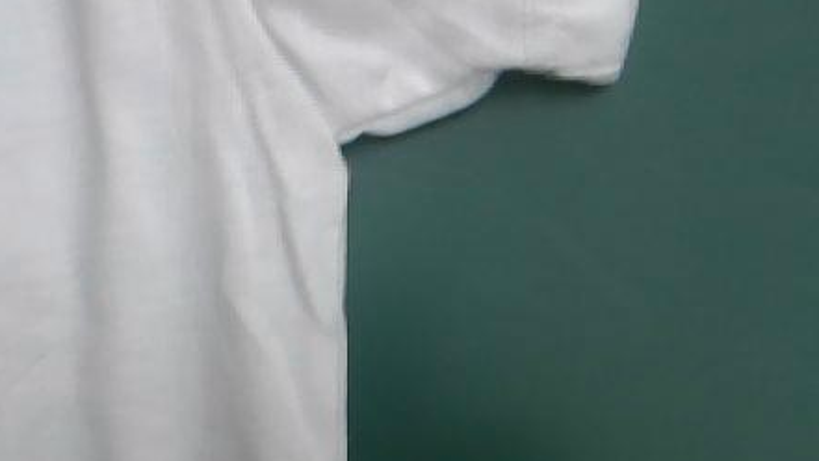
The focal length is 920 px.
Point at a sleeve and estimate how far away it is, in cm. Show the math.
Pixel: (398, 38)
Opposite edges: (277, 45), (626, 45)
Apparent span = 626 - 277 = 349 px
Physical span: about 7.3 cm
Depth = focal length * physical span / apparent span = 920 * 7.3 / 349 = 19.2 cm
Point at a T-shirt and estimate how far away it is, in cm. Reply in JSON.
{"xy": [34, 183], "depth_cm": 19.6}
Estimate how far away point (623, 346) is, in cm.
19.4
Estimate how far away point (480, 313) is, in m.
0.19
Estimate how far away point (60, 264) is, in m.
0.20
